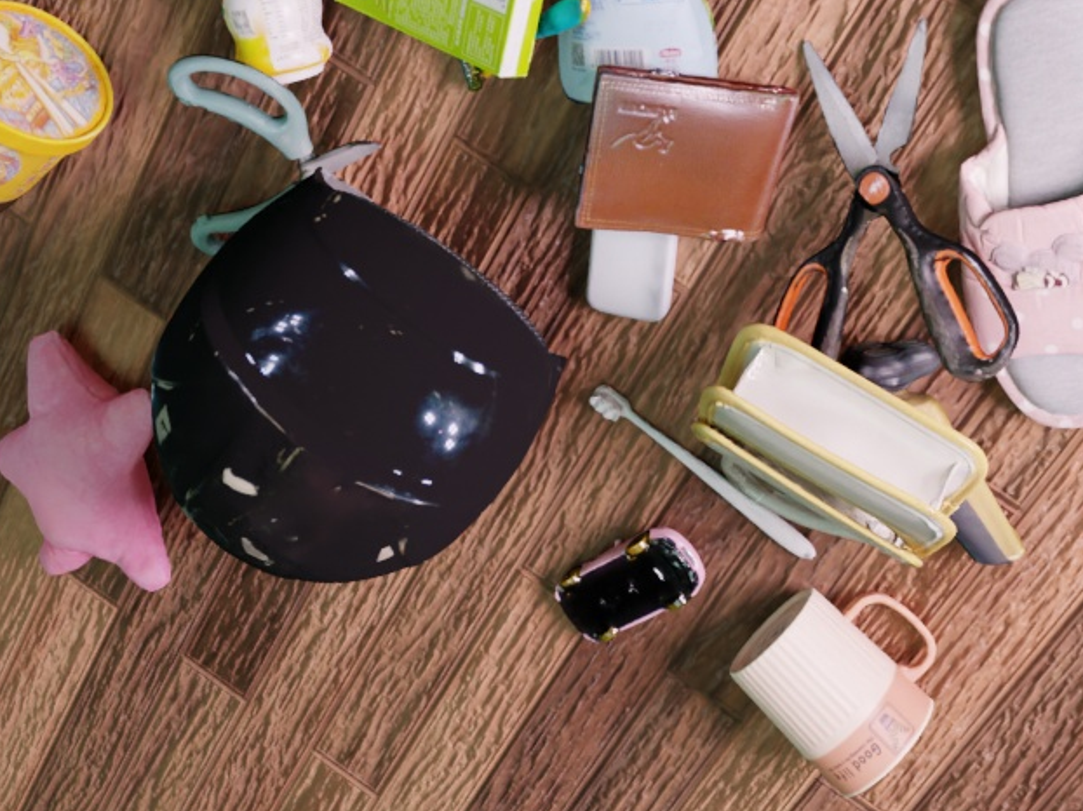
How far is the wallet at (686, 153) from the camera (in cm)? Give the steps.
Opposite edges: (586, 146), (781, 169)
Actual size across the line of sight ~ 11.8 cm
Size in the image = sqrt((781 - 586)**2 + (169 - 146)**2) = 196 px
Focal length ~ 1600 px
Distance from the camera = focal length * actual size / size in the image = 1600 * 11.8 / 196 = 96.3 cm
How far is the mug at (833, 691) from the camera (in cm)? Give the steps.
Opposite edges: (777, 607), (914, 745)
Actual size across the line of sight ~ 12.5 cm
Size in the image = sqrt((914 - 777)**2 + (745 - 607)**2) = 194 px
Distance from the camera = focal length * actual size / size in the image = 1600 * 12.5 / 194 = 103.1 cm
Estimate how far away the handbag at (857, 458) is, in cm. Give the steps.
Opposite edges: (700, 396), (958, 531)
Actual size across the line of sight ~ 17.5 cm
Size in the image = sqrt((958 - 700)**2 + (531 - 396)**2) = 291 px
Distance from the camera = focal length * actual size / size in the image = 1600 * 17.5 / 291 = 96.2 cm
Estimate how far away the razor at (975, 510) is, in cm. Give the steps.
Opposite edges: (873, 341), (1014, 562)
Actual size across the line of sight ~ 16.1 cm
Size in the image = sqrt((1014 - 873)**2 + (562 - 341)**2) = 262 px
Distance from the camera = focal length * actual size / size in the image = 1600 * 16.1 / 262 = 98.3 cm
